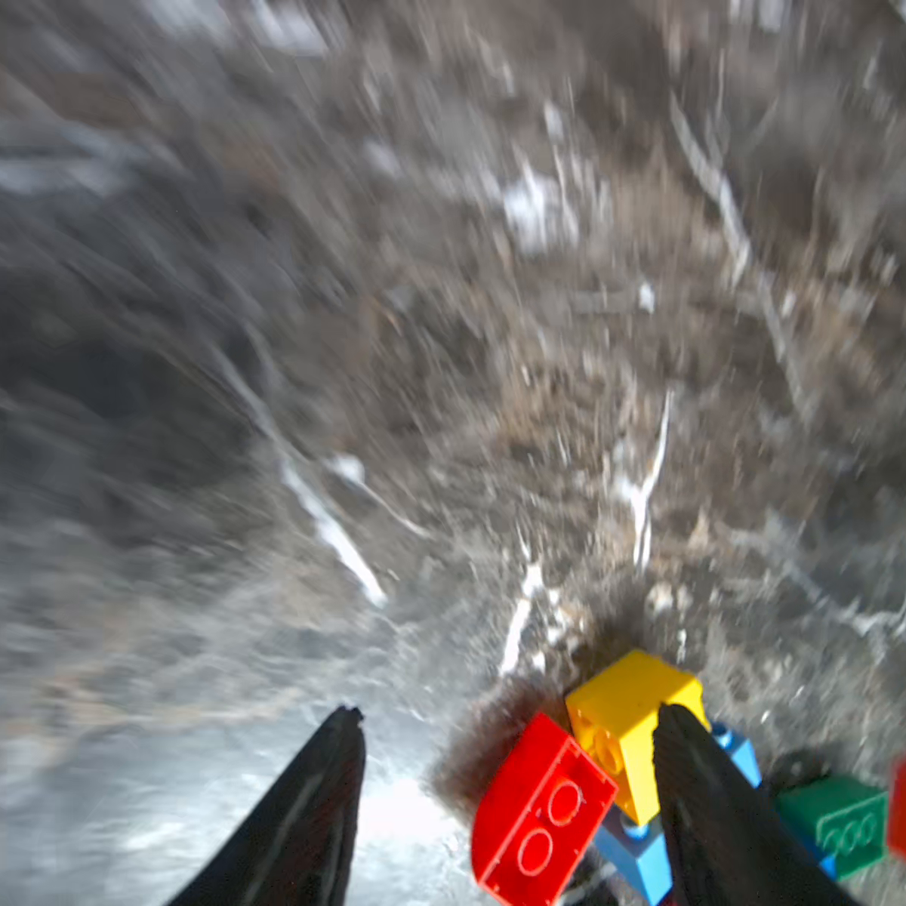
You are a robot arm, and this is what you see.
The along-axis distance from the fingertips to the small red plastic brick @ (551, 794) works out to 3.8 cm.
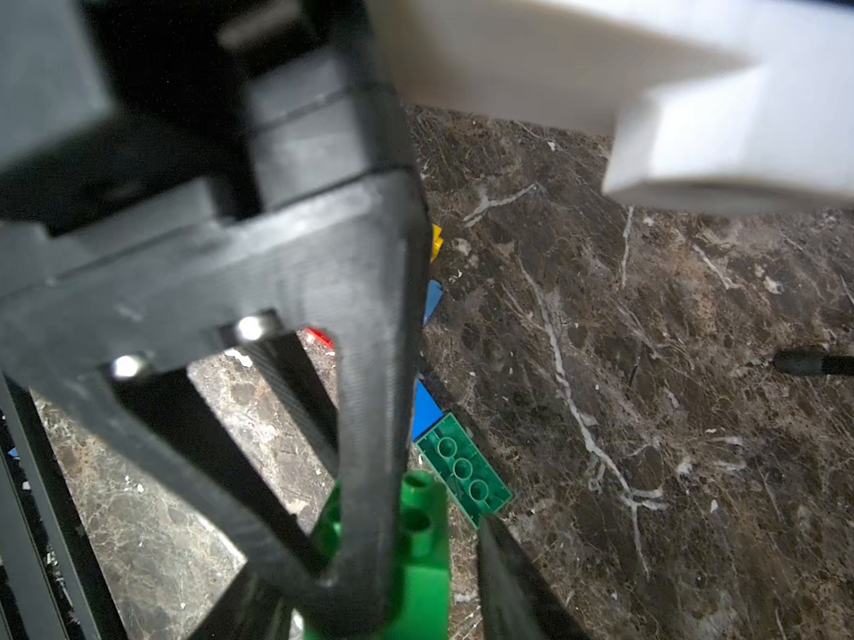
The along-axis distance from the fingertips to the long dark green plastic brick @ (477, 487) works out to 11.0 cm.
